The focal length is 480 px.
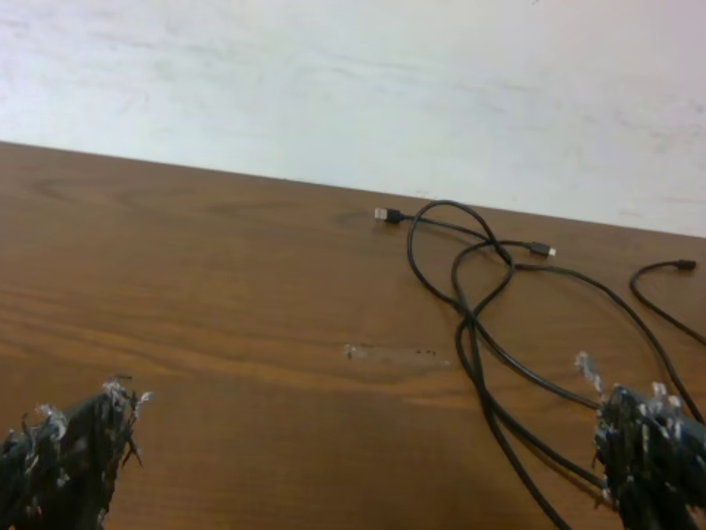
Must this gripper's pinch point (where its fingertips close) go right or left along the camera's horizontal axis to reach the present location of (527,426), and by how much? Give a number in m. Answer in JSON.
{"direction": "right", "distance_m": 0.118}

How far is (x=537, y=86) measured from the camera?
1.804 feet

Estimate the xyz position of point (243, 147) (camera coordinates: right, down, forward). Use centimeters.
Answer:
(-13.7, -14.6, 59.5)

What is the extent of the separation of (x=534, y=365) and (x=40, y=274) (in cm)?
40.2

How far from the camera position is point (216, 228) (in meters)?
0.485

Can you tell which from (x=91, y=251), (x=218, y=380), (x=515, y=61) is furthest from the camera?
(x=515, y=61)

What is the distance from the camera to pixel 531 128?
576mm

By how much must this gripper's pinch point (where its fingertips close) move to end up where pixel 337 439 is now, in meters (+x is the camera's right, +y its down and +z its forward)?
(-0.009, 0.072, 0.196)

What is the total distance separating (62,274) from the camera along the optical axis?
38.7 centimetres

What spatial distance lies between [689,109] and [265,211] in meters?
0.512

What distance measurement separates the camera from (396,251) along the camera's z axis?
1.634ft

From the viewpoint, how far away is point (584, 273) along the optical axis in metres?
0.515

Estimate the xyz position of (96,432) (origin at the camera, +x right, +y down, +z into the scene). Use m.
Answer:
(-0.047, 0.030, 0.086)

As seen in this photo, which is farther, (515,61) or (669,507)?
(515,61)

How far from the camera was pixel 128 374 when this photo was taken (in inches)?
12.21

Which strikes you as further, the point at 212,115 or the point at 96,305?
the point at 212,115

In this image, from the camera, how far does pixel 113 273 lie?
0.398 metres

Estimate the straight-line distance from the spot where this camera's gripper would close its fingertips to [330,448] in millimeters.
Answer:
205

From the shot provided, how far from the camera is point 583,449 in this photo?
31.0cm

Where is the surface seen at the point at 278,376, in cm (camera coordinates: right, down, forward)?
(-5.1, 7.6, 32.8)

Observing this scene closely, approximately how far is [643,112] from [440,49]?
0.257m

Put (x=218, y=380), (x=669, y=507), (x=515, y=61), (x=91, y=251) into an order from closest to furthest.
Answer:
1. (x=669, y=507)
2. (x=218, y=380)
3. (x=91, y=251)
4. (x=515, y=61)

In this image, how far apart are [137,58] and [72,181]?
159mm

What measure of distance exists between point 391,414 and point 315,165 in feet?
1.232

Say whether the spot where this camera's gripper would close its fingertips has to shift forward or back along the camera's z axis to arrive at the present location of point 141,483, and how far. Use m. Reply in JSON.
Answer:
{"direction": "forward", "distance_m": 0.155}

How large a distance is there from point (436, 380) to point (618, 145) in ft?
1.397

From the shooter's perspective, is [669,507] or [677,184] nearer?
[669,507]
